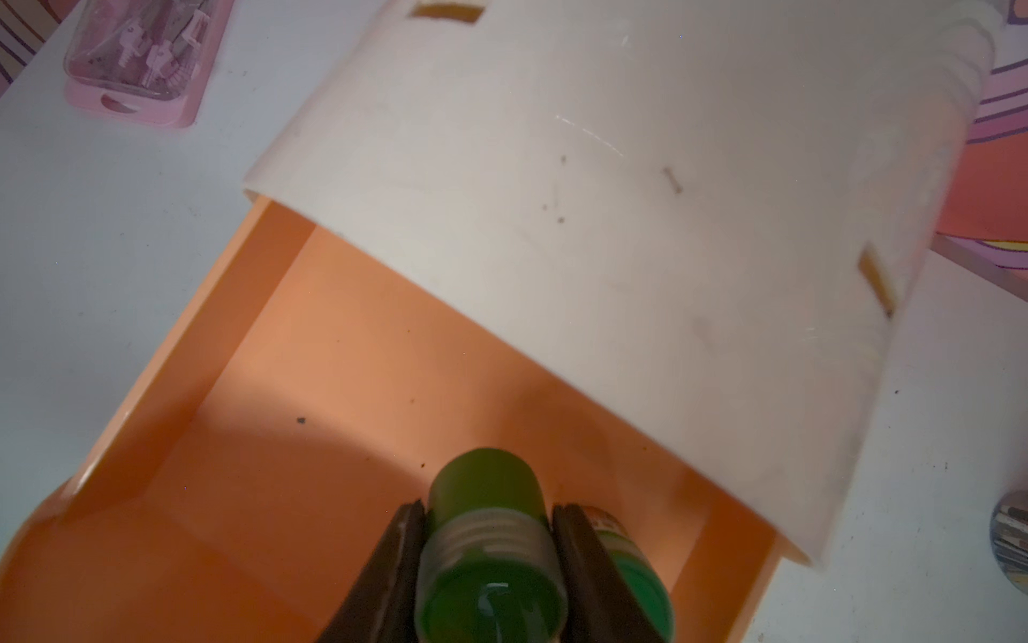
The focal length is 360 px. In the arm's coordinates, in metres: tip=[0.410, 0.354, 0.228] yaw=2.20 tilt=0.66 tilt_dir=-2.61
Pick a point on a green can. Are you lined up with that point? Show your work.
Green can: at (508, 566)
Spot straight below the gripper: (498, 525)
Offset right in the image ≈ -0.001 m
Offset up in the image ≈ 0.003 m
Image right, in the arm's axes = (cos(yaw), sin(yaw)) = (cos(2.20), sin(2.20)) = (-0.589, 0.808)
Image up, in the arm's axes = (-sin(yaw), cos(yaw)) = (-0.808, -0.589)
Move = offset right * image right + offset up * image up = -0.001 * (-0.589, 0.808) + 0.003 * (-0.808, -0.589) = (-0.002, -0.003) m
Target = tip + move = (0.410, 0.354) + (-0.002, -0.003) = (0.408, 0.351) m
Length of the move = sqrt((-0.002)^2 + (-0.003)^2) = 0.004 m
Lined up (within 0.02 m)? 0.004 < 0.02, so yes
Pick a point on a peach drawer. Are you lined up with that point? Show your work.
Peach drawer: at (319, 382)
Spot straight below the gripper: (498, 525)
Offset right in the image ≈ -0.066 m
Offset up in the image ≈ 0.035 m
Image right, in the arm's axes = (cos(yaw), sin(yaw)) = (cos(2.20), sin(2.20)) = (-0.589, 0.808)
Image up, in the arm's axes = (-sin(yaw), cos(yaw)) = (-0.808, -0.589)
Move = offset right * image right + offset up * image up = -0.066 * (-0.589, 0.808) + 0.035 * (-0.808, -0.589) = (0.011, -0.074) m
Target = tip + move = (0.410, 0.354) + (0.011, -0.074) = (0.421, 0.280) m
Length of the move = sqrt(0.011^2 + (-0.074)^2) = 0.075 m
Lined up (within 0.02 m)? 0.075 >= 0.02, so no
